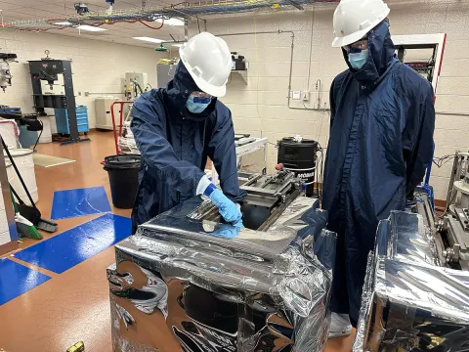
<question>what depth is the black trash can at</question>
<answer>4.10 m</answer>
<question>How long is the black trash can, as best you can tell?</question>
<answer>0.54 m</answer>
